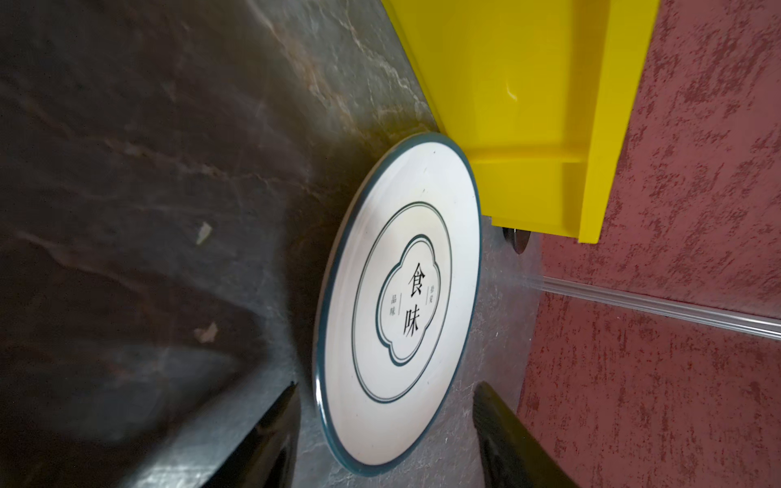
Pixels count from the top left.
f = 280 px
Prompt: If you were aiming the camera, would you swing it left or right to put the yellow plastic bin at (527, 70) dead centre?
Response: right

Prompt: If you stood opposite the camera facing the lens, which side is the yellow plastic bin at (527, 70) on, left or right?
Response: left

